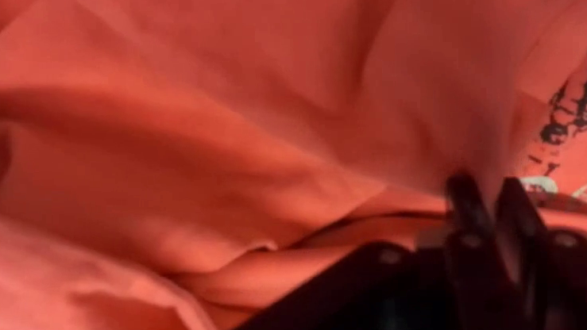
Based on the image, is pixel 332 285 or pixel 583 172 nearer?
pixel 332 285

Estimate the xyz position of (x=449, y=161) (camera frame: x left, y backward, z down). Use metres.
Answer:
(-0.045, -0.163, -0.001)

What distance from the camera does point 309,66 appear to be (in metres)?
0.176

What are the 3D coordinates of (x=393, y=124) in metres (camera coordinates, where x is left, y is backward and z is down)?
(-0.030, -0.172, -0.012)

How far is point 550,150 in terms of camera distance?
0.190 meters

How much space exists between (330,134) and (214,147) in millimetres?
37

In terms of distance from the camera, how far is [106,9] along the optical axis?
170 mm

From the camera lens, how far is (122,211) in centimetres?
18.2

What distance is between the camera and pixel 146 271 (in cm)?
18.0

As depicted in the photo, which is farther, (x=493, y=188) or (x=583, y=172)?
(x=583, y=172)

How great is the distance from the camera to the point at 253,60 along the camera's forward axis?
0.580 ft

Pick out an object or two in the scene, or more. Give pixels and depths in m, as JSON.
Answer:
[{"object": "t-shirt", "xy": [241, 16], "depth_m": 0.173}]

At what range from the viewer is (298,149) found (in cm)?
17.9

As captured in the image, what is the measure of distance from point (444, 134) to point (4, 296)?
0.132 metres

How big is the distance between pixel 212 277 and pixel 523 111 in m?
0.114

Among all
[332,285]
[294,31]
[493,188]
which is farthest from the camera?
[294,31]

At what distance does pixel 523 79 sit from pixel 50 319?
0.158 m

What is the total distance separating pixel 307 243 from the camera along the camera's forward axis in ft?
0.633
